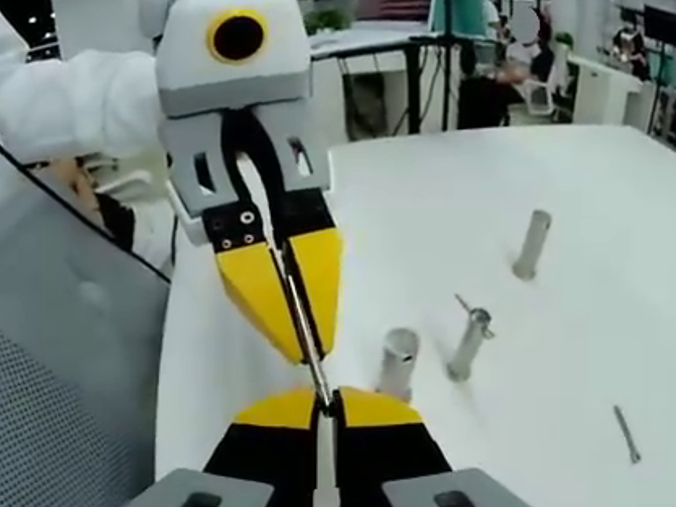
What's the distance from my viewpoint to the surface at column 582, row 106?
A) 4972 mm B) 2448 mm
B
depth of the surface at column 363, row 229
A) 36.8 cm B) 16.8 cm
A
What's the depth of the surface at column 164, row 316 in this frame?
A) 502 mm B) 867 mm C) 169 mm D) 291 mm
D
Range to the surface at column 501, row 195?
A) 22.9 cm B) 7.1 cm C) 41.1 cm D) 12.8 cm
C
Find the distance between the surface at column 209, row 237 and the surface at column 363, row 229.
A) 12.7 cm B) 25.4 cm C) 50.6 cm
B
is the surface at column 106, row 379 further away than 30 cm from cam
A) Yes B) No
B
